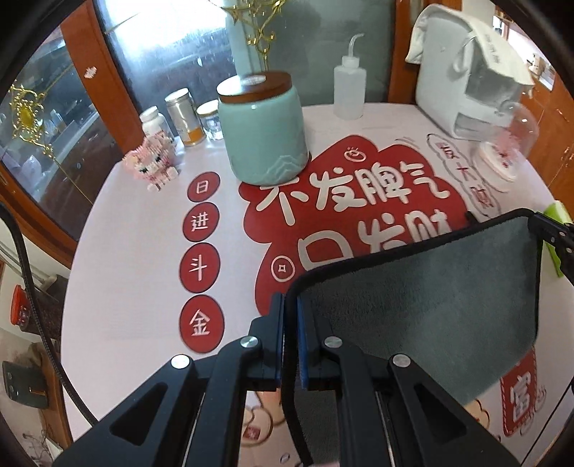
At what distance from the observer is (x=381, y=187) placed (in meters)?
0.280

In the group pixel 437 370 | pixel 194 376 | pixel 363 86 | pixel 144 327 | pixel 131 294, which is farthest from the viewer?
pixel 363 86

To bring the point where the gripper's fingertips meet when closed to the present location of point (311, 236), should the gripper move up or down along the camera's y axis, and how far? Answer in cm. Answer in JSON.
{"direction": "up", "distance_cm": 4.2}

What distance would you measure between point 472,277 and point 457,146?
0.297m

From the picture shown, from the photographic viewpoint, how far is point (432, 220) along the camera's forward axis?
0.244m

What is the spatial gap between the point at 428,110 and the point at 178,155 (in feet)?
1.799

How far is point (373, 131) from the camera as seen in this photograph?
350mm

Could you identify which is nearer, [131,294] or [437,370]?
[437,370]

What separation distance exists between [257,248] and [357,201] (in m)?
0.140

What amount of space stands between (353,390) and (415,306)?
0.169 m

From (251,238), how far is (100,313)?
254mm

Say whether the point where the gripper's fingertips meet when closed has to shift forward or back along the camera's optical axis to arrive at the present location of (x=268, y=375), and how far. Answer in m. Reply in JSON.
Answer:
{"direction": "back", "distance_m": 0.064}

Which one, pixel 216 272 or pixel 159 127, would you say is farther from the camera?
pixel 159 127

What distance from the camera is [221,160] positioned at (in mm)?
343

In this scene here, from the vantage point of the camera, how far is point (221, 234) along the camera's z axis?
0.874 ft

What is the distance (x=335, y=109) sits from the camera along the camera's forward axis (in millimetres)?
373

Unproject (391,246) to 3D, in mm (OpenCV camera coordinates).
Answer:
(122, 4, 233)

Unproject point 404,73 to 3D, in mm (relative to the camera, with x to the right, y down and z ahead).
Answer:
(287, -408, 355)

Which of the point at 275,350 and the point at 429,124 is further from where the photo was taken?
the point at 429,124

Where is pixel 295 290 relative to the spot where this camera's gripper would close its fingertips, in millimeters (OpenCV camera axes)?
(6, -7, -1)

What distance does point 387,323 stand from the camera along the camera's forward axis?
178 millimetres

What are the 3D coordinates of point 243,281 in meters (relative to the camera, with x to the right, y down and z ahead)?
(-0.045, 0.041, 0.233)

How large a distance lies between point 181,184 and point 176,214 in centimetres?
6.5

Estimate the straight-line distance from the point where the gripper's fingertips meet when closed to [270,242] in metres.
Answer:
0.129

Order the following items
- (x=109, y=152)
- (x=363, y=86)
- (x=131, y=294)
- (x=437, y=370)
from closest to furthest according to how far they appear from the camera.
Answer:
(x=437, y=370), (x=131, y=294), (x=363, y=86), (x=109, y=152)

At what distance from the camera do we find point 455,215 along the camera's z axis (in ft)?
0.804

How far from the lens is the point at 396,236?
239 millimetres
